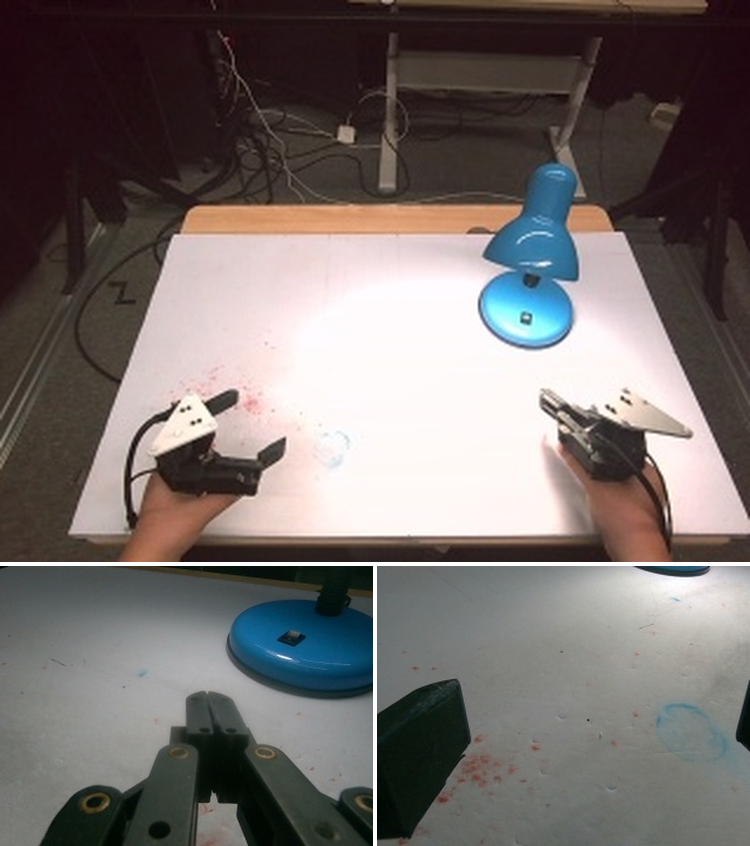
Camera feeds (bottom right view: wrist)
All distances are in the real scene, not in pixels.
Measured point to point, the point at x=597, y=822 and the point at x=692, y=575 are 15 in apart.
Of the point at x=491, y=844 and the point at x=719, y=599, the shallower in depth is the point at x=491, y=844.
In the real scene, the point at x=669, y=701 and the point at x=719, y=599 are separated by 9 in, point to point.
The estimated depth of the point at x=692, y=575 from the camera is 15 in.
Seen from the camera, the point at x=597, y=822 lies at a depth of 5 in.
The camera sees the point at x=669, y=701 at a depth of 7 in.
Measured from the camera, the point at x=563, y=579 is 13 in away.
